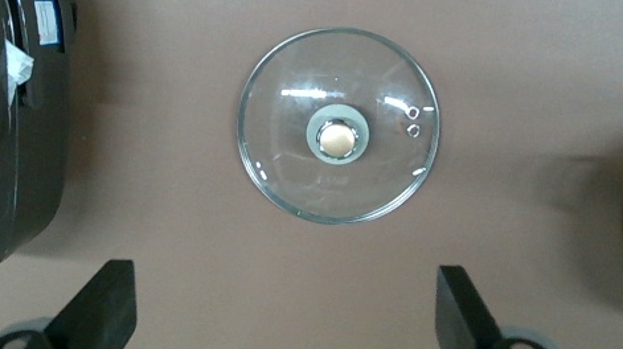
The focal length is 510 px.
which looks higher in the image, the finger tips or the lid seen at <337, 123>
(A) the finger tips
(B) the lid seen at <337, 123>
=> B
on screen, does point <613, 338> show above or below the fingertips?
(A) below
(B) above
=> A
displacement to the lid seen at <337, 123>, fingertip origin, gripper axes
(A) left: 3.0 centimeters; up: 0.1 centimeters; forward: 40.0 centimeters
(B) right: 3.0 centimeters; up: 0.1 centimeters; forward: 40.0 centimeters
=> B
